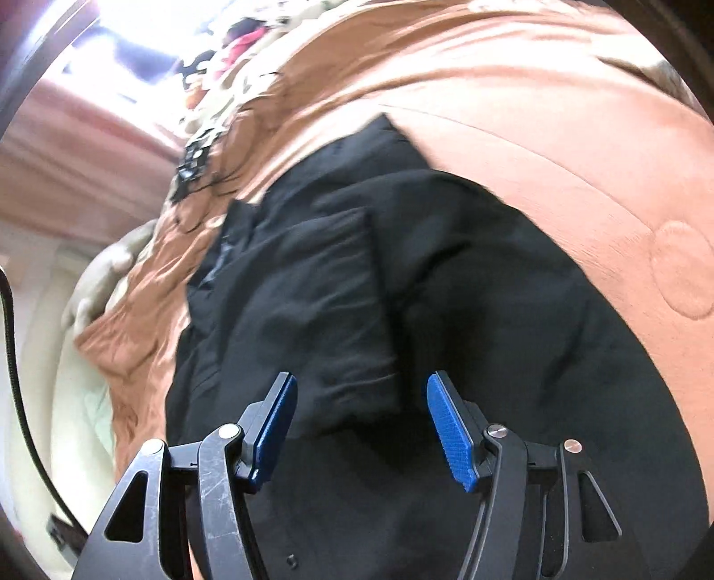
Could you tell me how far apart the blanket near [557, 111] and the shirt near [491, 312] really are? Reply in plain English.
About 16.3 cm, straight-line.
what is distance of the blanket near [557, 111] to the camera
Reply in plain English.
I'd say 11.9 cm.
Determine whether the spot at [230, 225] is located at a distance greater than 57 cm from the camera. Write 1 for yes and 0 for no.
0
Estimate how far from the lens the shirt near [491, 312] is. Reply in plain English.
11.4 cm or so.
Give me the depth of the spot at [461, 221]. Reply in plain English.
The camera is 12.7 cm from the spot at [461, 221].
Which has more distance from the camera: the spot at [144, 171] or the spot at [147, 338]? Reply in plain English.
The spot at [144, 171], by depth.
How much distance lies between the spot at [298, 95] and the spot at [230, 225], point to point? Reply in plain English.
I'd say 27.3 cm.
